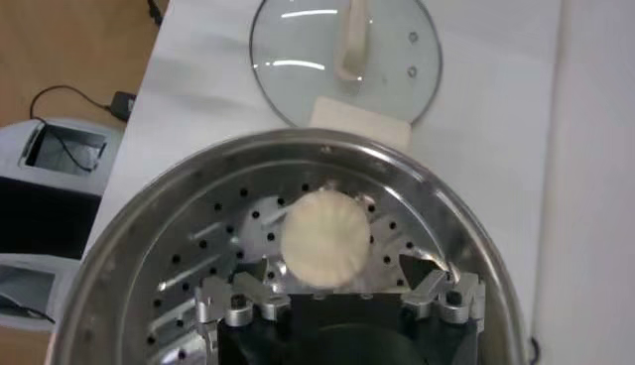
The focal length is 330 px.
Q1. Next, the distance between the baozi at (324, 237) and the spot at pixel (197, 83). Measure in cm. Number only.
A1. 33.0

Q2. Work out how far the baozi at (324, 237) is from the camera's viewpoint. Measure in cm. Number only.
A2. 24.5

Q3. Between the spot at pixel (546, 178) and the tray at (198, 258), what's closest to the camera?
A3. tray at (198, 258)

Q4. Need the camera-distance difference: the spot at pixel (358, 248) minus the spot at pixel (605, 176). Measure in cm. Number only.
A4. -23.2

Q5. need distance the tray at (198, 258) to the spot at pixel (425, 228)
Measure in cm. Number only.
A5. 19.6

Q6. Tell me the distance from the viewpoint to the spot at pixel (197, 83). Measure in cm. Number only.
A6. 45.6

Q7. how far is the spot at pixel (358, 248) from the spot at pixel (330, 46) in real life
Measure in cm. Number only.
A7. 34.0

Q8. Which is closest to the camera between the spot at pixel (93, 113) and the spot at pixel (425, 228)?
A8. spot at pixel (425, 228)

